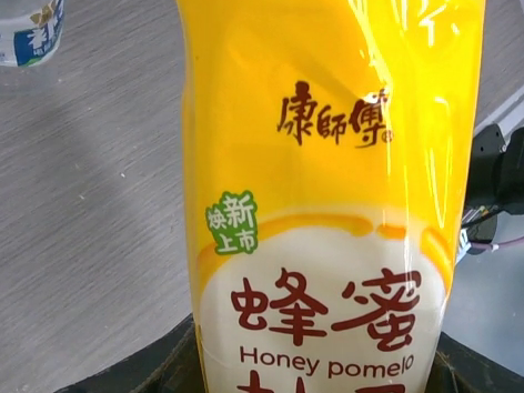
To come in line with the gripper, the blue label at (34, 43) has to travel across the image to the right.
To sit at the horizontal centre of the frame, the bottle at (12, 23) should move right.
